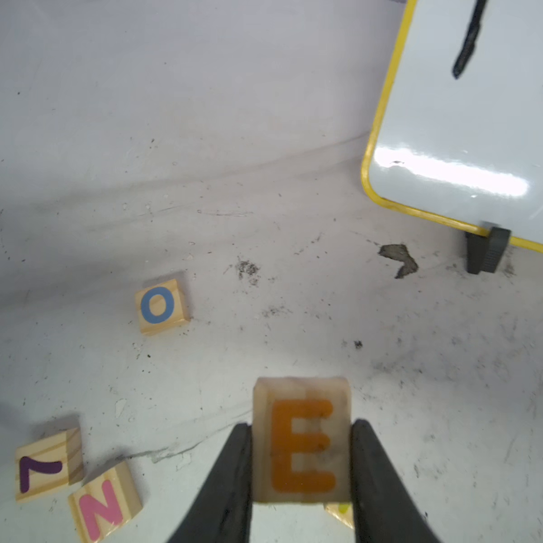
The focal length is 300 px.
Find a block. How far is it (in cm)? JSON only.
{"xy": [302, 413], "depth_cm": 8.8}
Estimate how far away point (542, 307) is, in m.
0.238
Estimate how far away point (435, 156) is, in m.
0.219
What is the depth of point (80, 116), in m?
0.274
